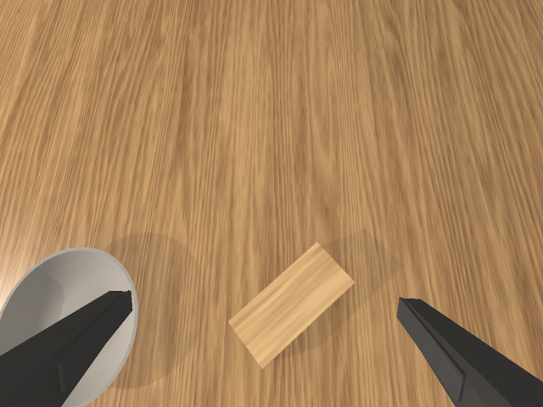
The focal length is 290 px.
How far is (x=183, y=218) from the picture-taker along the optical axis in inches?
11.29

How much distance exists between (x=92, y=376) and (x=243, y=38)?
0.376 meters

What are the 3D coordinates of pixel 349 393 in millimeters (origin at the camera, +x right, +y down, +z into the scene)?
(58, 143, 221)

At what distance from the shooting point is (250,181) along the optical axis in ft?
0.951

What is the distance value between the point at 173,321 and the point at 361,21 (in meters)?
0.373

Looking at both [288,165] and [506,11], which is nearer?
[288,165]

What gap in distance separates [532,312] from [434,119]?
0.179m

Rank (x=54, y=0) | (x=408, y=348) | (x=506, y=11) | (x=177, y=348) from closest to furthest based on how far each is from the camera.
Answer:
(x=408, y=348)
(x=177, y=348)
(x=506, y=11)
(x=54, y=0)

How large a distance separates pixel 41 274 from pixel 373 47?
1.316ft

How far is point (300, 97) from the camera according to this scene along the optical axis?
1.030 ft

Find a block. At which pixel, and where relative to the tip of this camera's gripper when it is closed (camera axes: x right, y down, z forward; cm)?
(290, 303), offset (1.7, 3.8, 11.0)

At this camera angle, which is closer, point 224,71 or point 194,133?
point 194,133

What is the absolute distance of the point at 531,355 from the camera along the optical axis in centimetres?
21.4

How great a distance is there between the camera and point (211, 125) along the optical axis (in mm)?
318

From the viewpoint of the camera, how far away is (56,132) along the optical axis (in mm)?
345

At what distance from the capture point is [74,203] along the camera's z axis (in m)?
0.310

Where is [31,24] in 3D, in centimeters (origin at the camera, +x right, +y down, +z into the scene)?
(-33.9, -25.4, 41.6)

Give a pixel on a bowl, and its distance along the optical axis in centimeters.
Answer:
[62, 297], 27.3 centimeters

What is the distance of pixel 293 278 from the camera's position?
23.2 cm
